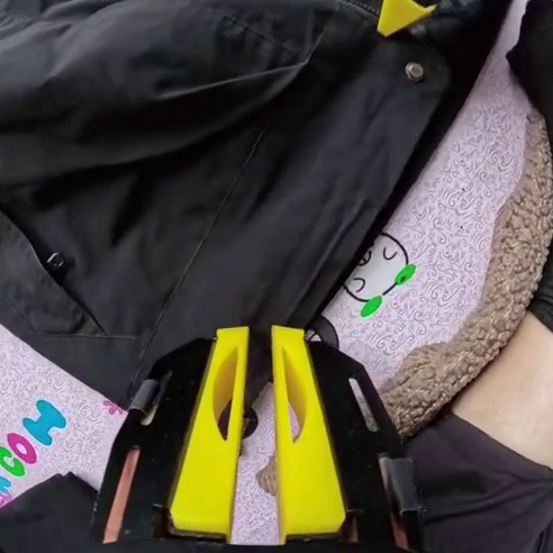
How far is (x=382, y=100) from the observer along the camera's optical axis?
0.201 meters

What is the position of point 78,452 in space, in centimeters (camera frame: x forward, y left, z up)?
(24.2, 19.9, -17.0)

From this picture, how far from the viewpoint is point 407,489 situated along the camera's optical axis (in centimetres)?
6.2

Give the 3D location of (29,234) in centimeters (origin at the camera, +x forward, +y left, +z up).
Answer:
(19.8, 18.7, 4.1)

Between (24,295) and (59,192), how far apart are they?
0.087 m

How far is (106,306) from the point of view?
0.693ft

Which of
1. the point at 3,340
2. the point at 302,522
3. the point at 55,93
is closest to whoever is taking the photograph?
the point at 302,522

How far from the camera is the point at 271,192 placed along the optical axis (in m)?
0.211

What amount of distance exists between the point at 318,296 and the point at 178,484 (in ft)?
0.568

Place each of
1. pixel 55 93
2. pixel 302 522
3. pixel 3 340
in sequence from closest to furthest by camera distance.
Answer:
1. pixel 302 522
2. pixel 55 93
3. pixel 3 340

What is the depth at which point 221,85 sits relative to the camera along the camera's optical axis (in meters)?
0.184

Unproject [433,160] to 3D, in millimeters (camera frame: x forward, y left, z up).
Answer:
(221, -119, 91)

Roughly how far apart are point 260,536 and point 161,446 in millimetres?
314

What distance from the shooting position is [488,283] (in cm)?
21.0

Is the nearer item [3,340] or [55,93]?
[55,93]

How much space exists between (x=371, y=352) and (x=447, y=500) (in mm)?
123

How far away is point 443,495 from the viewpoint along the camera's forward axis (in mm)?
150

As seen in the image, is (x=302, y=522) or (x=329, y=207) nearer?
(x=302, y=522)

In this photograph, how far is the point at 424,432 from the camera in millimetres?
198

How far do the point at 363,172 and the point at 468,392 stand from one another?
0.569ft

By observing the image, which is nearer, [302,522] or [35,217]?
[302,522]

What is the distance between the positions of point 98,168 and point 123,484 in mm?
202

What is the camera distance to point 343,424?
8.0 centimetres
